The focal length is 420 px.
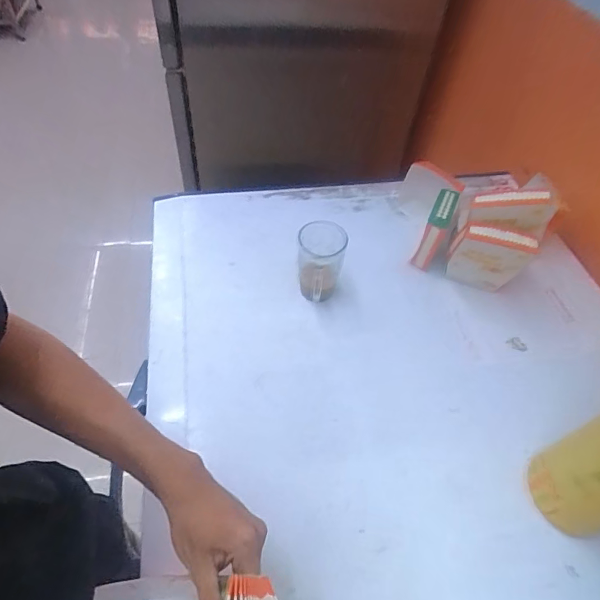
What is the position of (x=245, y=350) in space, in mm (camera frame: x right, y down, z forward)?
(-85, 78, 662)

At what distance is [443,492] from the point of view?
1.826 ft

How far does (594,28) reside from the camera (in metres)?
0.767

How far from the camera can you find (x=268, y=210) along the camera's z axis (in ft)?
2.905

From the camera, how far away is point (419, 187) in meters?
0.848

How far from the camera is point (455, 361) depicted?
67.6cm

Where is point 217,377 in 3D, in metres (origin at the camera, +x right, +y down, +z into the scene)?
(-0.123, 0.114, 0.628)

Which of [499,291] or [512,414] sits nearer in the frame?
[512,414]

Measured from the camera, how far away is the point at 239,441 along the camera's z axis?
22.58 inches

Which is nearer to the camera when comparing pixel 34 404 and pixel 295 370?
pixel 34 404

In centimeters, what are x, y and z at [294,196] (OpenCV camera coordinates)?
(-1.3, -22.3, 91.4)

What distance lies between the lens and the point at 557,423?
0.647 m

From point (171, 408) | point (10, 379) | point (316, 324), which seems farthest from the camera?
point (316, 324)

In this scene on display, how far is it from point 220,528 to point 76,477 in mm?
200

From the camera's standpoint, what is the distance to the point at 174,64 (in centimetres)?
112.1

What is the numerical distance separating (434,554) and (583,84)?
0.977 metres

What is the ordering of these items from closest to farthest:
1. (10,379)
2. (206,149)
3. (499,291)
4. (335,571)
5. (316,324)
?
1. (10,379)
2. (335,571)
3. (316,324)
4. (499,291)
5. (206,149)

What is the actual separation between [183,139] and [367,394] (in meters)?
1.259

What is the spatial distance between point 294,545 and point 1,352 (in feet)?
1.246

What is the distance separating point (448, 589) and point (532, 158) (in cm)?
115.2

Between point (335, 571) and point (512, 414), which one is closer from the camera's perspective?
point (335, 571)

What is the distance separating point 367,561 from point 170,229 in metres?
0.641

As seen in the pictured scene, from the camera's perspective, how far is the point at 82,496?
1.448 ft
